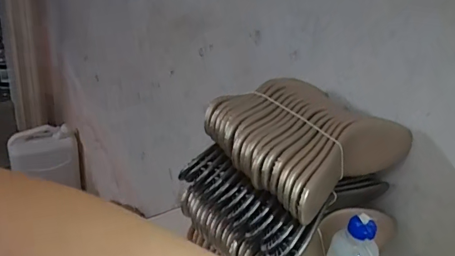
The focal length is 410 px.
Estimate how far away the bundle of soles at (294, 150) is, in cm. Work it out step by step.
Endpoints: (211, 101), (312, 221)
Real size ≈ 20.4 cm
Size in pixels = √((312 − 211)² + (221 − 101)²) = 157 px
Depth = focal length × real size / size in pixels = 410 × 20.4 / 157 = 53.3 cm
